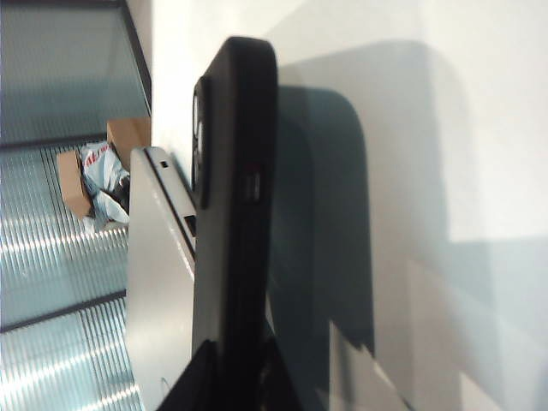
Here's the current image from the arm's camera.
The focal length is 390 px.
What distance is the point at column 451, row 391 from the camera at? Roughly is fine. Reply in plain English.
The point at column 451, row 391 lies at roughly 9 centimeters from the camera.

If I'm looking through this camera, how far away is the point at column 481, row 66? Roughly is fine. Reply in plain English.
The camera is separated from the point at column 481, row 66 by 7 centimeters.

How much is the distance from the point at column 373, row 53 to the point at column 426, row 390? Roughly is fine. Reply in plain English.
Straight-line distance, the point at column 373, row 53 to the point at column 426, row 390: 8 centimeters.

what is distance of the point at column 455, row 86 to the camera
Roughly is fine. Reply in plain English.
From where the picture was taken, the point at column 455, row 86 is about 7 centimeters away.

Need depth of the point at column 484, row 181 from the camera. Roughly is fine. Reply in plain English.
The distance from the camera to the point at column 484, row 181 is 7 centimeters.

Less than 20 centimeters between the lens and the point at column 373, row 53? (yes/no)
Yes

